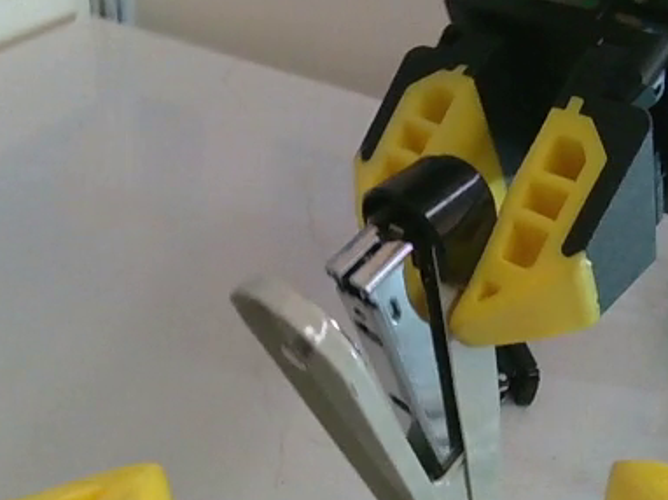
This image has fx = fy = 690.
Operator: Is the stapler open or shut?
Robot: The stapler is open, with its parts spread apart.
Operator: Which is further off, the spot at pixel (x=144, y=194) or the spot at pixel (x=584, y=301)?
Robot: the spot at pixel (x=144, y=194)
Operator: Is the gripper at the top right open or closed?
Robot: Its yellow fingers are partly open, with an object between them.
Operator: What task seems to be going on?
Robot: A robot gripper with yellow fingers seems to be holding or handling a stapler.
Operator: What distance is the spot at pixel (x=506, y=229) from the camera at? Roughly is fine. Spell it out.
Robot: seventeen centimetres
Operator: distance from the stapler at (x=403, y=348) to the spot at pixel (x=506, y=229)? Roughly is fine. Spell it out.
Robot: four centimetres
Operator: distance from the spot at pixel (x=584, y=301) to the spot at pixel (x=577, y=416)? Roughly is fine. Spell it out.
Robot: twenty-nine centimetres
